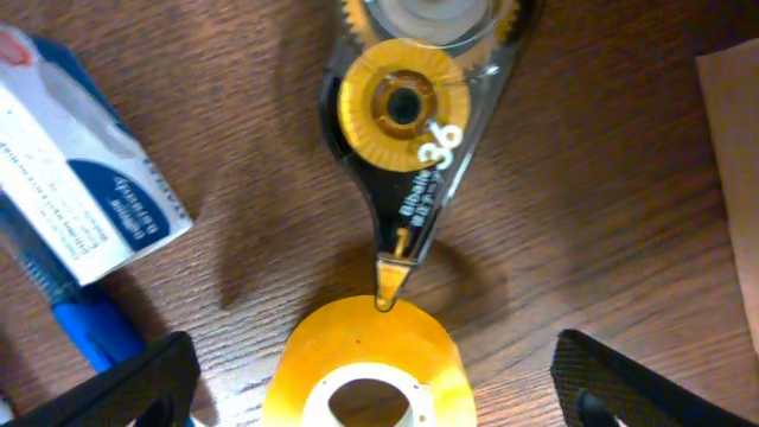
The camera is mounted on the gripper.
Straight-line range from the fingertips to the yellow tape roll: 0.4 centimeters.
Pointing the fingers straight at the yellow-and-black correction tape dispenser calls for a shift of 0.8 centimeters to the right and 5.4 centimeters up.
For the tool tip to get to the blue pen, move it 7.5 centimeters to the left, 0.4 centimeters up and 0.4 centimeters forward.
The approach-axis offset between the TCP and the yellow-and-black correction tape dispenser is 1.6 centimeters.
